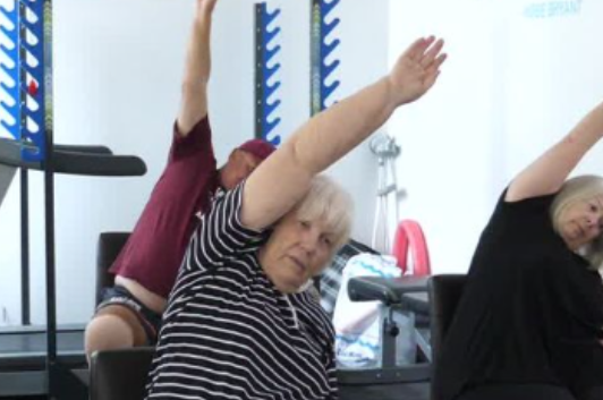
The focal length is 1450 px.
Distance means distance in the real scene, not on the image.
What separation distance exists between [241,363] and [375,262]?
149 inches

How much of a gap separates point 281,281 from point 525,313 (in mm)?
1186

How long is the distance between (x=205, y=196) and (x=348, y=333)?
2736 mm

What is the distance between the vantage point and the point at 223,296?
2.43 meters

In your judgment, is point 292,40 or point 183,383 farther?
point 292,40

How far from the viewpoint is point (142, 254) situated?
3426 mm

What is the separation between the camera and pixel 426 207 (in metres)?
6.45

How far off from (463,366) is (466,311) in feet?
0.45

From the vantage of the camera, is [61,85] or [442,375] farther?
[61,85]

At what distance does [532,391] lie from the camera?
343 cm

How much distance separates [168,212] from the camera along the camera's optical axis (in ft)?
11.0

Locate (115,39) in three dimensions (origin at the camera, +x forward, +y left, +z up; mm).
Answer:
(6558, 839, 722)

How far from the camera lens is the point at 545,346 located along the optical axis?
3.52m

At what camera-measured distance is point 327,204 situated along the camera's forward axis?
2428 millimetres

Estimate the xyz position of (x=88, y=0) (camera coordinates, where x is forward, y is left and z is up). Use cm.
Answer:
(652, 95, 89)

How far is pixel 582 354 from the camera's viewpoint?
11.6 ft

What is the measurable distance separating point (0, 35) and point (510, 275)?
3.56 m

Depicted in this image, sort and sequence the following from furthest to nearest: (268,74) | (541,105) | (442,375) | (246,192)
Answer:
1. (268,74)
2. (541,105)
3. (442,375)
4. (246,192)

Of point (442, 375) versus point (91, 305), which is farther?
point (91, 305)

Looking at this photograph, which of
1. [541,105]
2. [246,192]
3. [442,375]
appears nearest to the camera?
[246,192]

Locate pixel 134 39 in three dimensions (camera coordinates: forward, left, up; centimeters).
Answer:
(659, 76, 72)

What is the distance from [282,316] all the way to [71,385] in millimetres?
3103

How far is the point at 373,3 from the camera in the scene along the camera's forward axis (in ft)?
22.7
